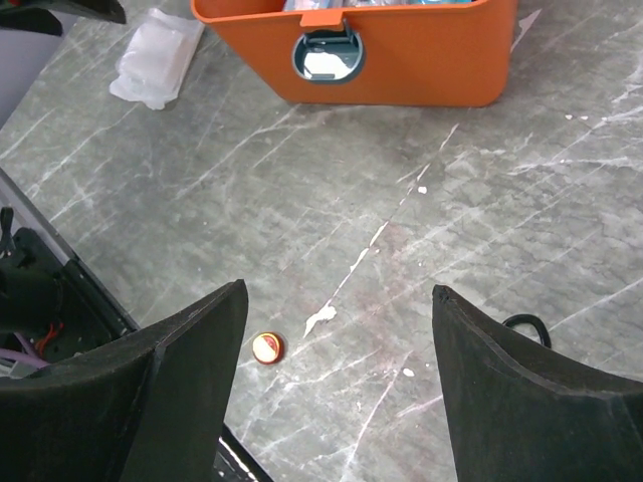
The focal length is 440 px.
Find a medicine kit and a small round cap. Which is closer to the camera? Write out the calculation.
Medicine kit: pixel (403, 69), depth ≈ 31.1 cm
Small round cap: pixel (268, 348), depth ≈ 36.1 cm
Comparison: 31.1 < 36.1
Closer to the camera: medicine kit
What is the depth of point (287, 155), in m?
0.402
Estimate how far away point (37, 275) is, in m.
0.426
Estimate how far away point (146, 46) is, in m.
0.471
